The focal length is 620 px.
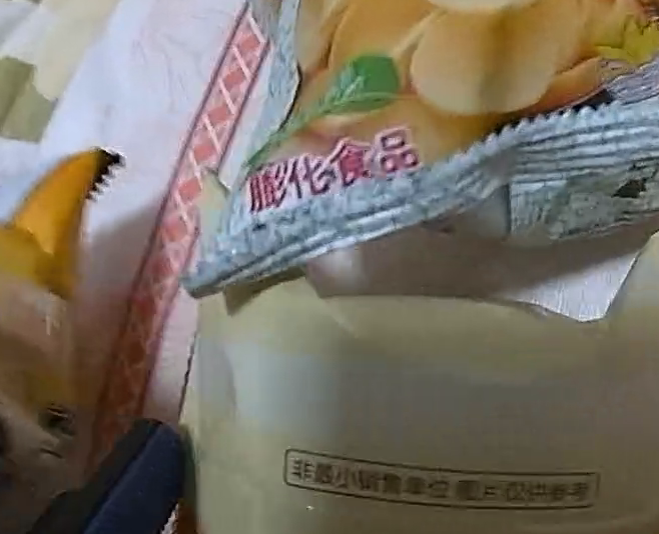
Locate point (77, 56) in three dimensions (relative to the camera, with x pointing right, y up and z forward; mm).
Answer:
(-217, 171, 467)

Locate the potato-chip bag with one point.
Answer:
(475, 61)

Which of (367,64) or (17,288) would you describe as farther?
(17,288)

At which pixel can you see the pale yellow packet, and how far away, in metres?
[445,470], 0.094 metres

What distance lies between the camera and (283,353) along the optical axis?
0.331 feet

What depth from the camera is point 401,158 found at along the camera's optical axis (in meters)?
0.083

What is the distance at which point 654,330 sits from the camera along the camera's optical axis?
96mm

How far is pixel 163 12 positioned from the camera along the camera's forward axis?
205 millimetres

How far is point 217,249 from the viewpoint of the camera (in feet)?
0.310

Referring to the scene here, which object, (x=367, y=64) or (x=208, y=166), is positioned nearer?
(x=367, y=64)

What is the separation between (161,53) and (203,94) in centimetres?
3.0

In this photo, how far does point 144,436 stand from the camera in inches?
4.04

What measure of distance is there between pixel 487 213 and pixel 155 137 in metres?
0.130

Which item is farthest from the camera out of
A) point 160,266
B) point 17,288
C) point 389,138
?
point 160,266

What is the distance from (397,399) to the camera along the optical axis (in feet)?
0.317

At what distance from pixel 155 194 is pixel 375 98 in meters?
0.111

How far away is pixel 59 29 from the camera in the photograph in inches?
19.28

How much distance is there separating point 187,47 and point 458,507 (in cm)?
16.5

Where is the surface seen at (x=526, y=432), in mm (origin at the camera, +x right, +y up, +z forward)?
(31, -27, 93)
